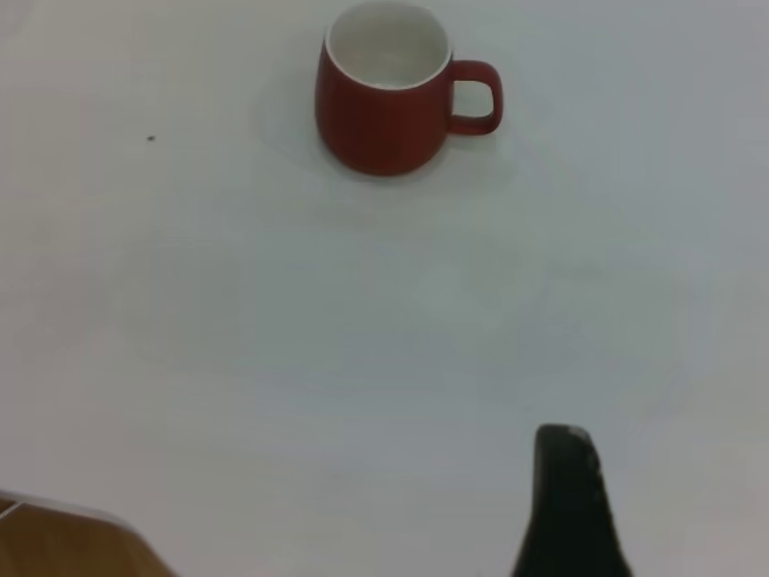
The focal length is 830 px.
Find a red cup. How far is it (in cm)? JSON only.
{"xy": [389, 73], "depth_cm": 59.6}
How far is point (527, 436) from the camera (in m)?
0.484
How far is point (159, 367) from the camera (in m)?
0.490
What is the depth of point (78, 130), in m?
0.576
